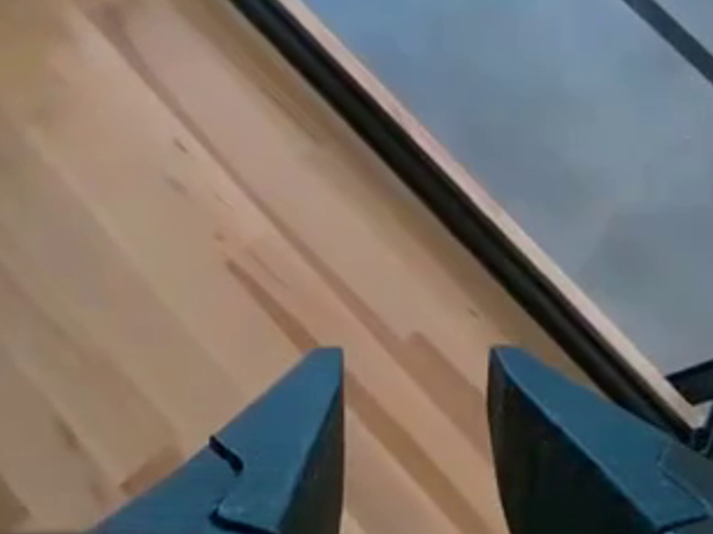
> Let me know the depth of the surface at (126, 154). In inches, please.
The depth is 20.3 inches.
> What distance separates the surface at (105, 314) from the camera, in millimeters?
The surface at (105, 314) sits about 473 millimeters away.
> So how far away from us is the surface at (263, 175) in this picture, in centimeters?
The camera is 53.1 centimeters from the surface at (263, 175).
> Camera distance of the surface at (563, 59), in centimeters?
I'd estimate 176.5 centimeters.
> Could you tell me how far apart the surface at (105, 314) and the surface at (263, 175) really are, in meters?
About 0.144 meters.
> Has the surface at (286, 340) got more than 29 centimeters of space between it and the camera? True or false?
True
